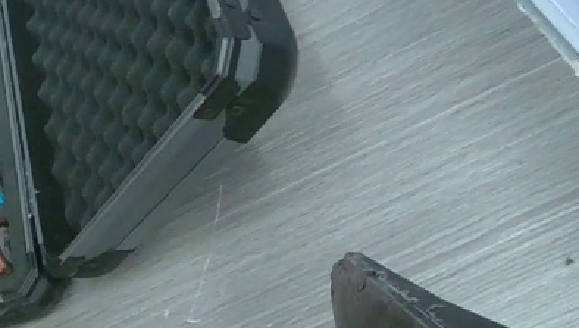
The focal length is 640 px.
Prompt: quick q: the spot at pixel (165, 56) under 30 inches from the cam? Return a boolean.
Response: True

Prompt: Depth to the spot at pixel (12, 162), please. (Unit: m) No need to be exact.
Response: 0.40 meters.

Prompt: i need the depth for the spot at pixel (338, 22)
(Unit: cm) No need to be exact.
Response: 48 centimeters.

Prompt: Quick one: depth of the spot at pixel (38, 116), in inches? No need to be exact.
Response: 17 inches.

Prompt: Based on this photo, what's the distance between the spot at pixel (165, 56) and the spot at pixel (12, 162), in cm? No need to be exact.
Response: 16 centimeters.

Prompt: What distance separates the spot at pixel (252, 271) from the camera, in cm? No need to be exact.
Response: 41 centimeters.

